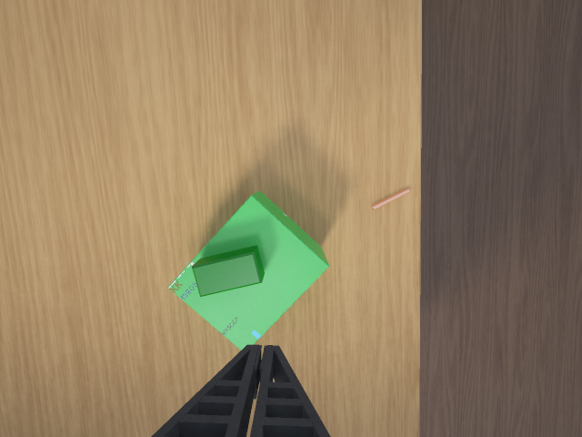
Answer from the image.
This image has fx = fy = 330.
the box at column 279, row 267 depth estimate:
10.8 in
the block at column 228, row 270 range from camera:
9.7 in
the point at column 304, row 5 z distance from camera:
12.5 in
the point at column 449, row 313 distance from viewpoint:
39.7 in
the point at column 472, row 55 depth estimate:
35.9 in
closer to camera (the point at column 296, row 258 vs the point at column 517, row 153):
The point at column 296, row 258
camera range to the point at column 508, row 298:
39.5 in
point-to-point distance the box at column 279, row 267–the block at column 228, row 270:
1.8 in
